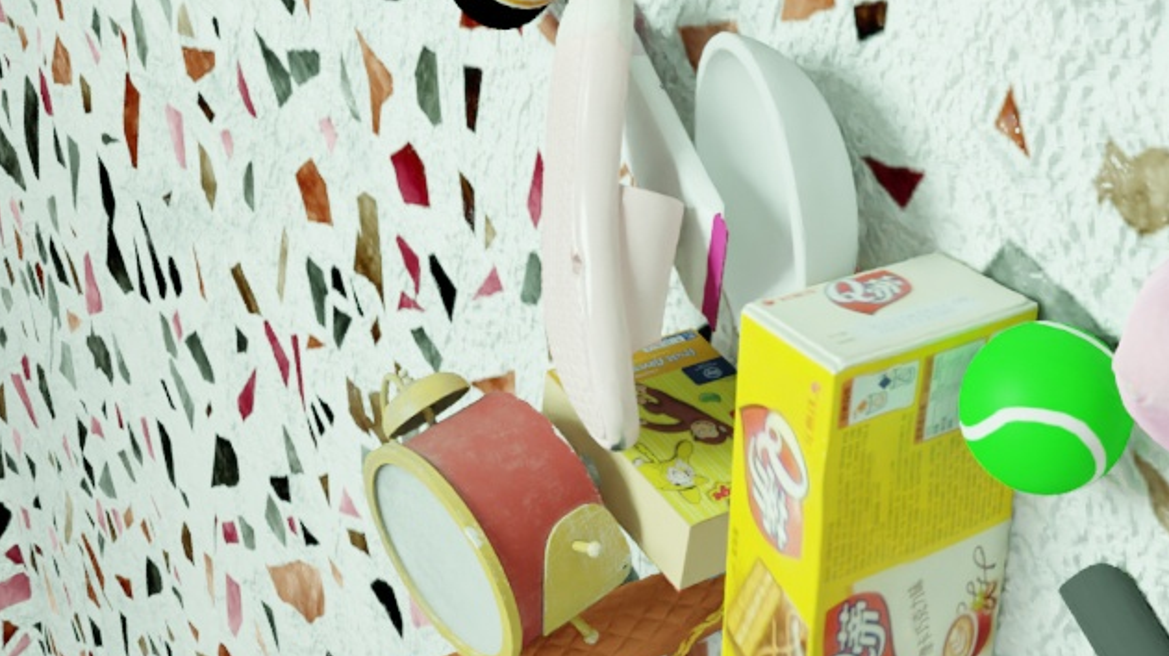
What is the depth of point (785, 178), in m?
0.726
